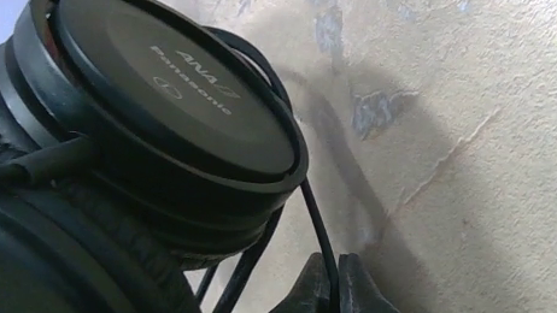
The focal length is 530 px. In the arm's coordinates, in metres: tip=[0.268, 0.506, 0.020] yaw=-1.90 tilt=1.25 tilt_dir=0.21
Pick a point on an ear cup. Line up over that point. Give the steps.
Ear cup: at (166, 307)
Where the gripper would land: (335, 264)
Gap right in the image ~ 0.024 m (measured in the arm's xy plane; from this camera angle, the point appears left of the landing spot)
Gap up in the image ~ -0.006 m
Image right, in the arm's axes = (cos(yaw), sin(yaw)) = (cos(-1.90), sin(-1.90)) = (-0.323, -0.946)
Image up, in the arm's axes = (-sin(yaw), cos(yaw)) = (0.946, -0.323)
Move = gap right * image right + gap up * image up = 0.024 * (-0.323, -0.946) + (-0.006) * (0.946, -0.323) = (-0.013, -0.021) m
New position = tip + move = (0.268, 0.506) + (-0.013, -0.021) = (0.255, 0.485) m
Length of the move = sqrt((-0.013)**2 + (-0.021)**2) = 0.025 m
Lined up already (within 0.02 m)? 0.025 >= 0.02, so no
